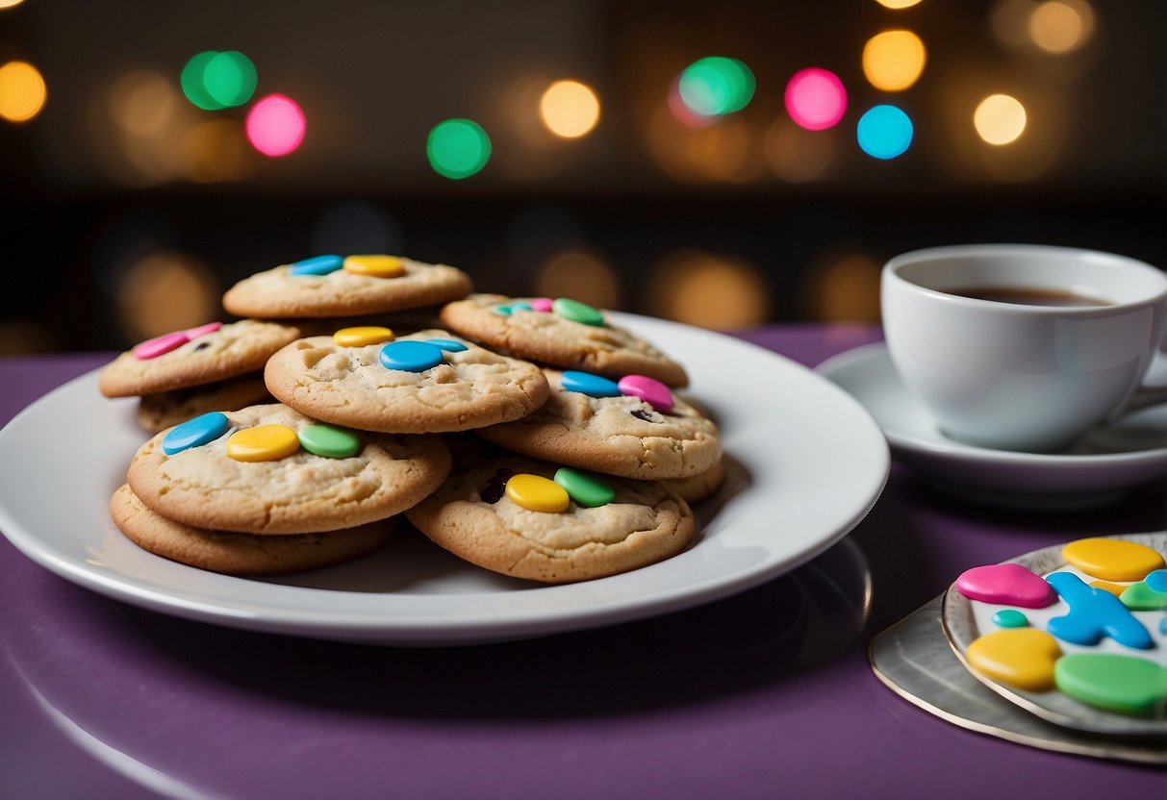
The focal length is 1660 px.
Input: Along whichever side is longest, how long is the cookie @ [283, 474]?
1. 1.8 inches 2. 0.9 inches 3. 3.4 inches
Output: 3
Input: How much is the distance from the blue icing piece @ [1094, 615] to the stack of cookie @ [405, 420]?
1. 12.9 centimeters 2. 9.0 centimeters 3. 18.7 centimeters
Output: 3
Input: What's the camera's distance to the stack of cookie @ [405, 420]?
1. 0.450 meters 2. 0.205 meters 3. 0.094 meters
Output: 1
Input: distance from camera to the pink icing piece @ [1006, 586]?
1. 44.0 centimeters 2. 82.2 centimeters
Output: 1
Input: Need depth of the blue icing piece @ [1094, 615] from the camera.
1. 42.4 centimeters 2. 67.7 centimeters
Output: 1
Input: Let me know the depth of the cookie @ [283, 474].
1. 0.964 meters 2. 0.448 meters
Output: 2
